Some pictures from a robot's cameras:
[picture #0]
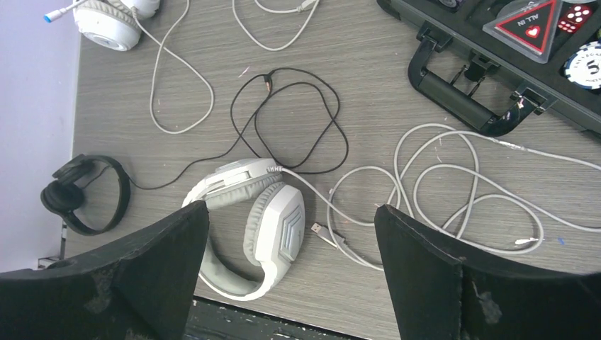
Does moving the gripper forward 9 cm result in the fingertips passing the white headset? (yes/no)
No.
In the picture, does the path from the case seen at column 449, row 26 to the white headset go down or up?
Down.
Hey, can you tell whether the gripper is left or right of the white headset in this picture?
Right.
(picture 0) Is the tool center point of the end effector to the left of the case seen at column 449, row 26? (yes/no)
Yes.
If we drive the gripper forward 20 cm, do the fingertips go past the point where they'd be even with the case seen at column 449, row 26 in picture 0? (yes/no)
No.
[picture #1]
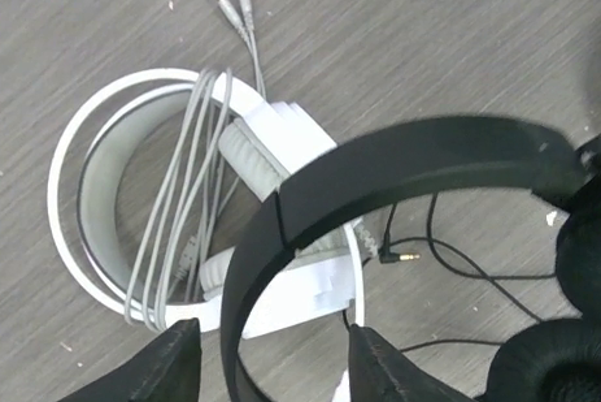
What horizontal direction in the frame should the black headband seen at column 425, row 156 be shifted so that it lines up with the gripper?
Left.
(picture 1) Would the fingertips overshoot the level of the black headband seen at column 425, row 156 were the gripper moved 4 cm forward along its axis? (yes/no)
Yes.
